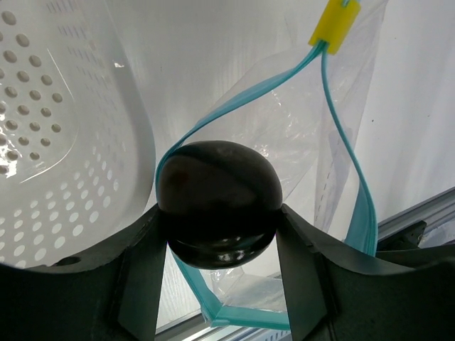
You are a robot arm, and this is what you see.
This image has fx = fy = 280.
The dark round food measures 56mm across.
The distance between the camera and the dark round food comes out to 116mm.
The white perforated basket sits 203mm from the camera.
